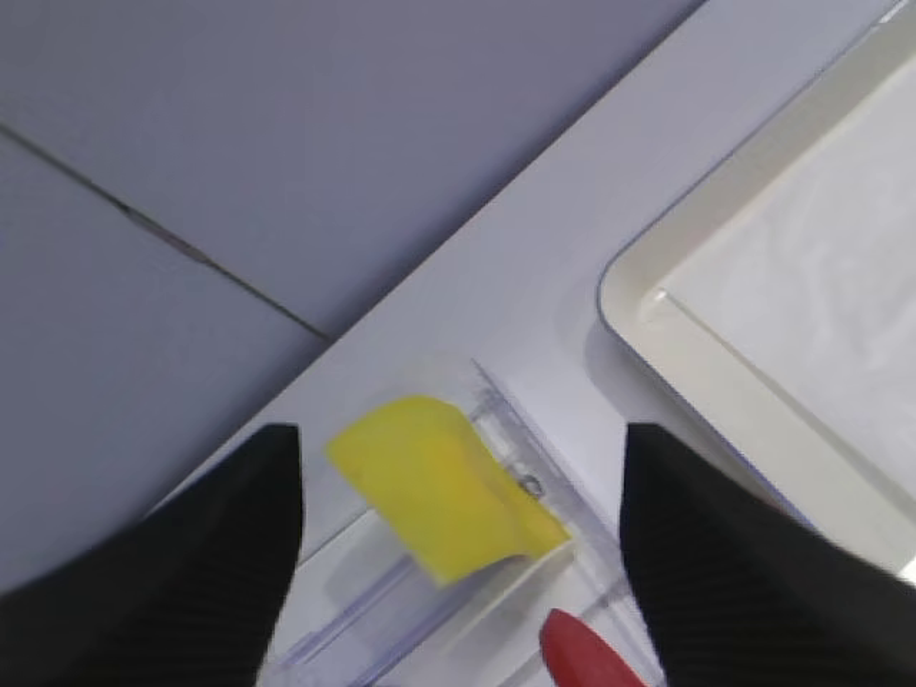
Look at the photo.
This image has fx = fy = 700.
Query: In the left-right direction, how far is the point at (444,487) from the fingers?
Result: That's 0.6 cm left.
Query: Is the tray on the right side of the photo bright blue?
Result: No, it is off-white.
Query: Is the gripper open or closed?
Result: The gripper is open, with its two dark fingers spread apart.
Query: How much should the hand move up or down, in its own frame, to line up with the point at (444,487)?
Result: 8.5 cm down.
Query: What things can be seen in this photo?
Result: A thin yellow item, a clear plastic container, part of a red object, a pale tray, a grey panel and two dark gripper fingers are in view.
